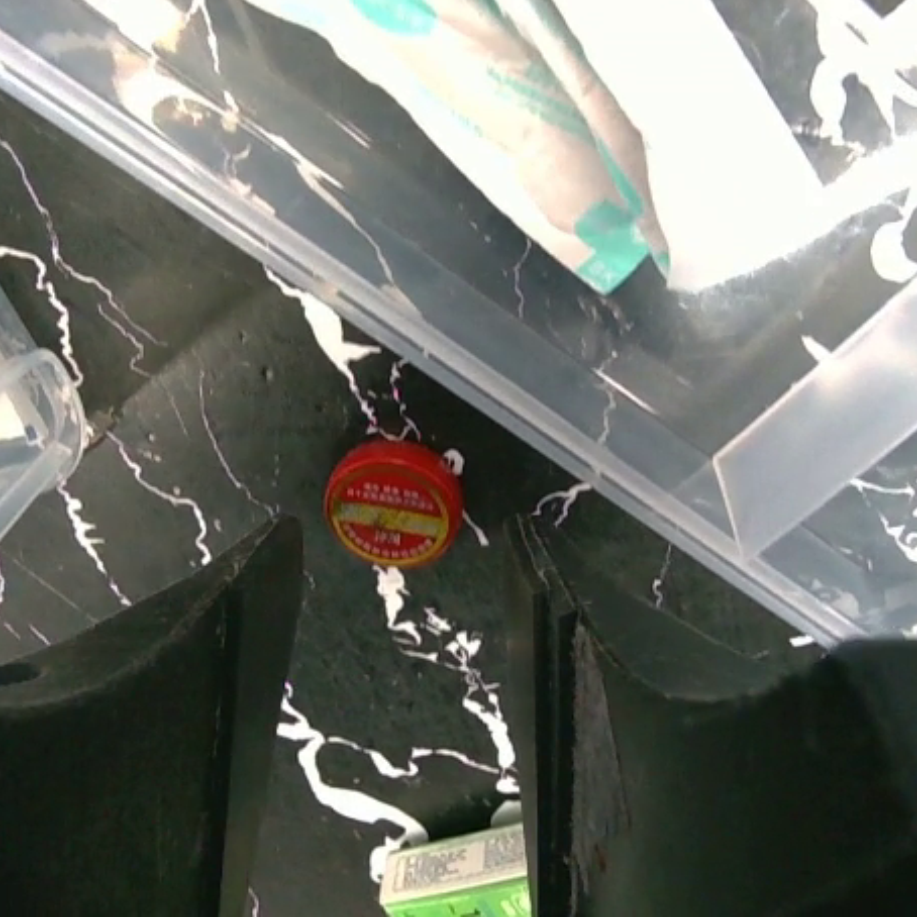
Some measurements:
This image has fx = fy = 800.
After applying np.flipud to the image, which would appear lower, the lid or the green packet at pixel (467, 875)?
the lid

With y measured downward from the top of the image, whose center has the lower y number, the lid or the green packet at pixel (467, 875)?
the lid

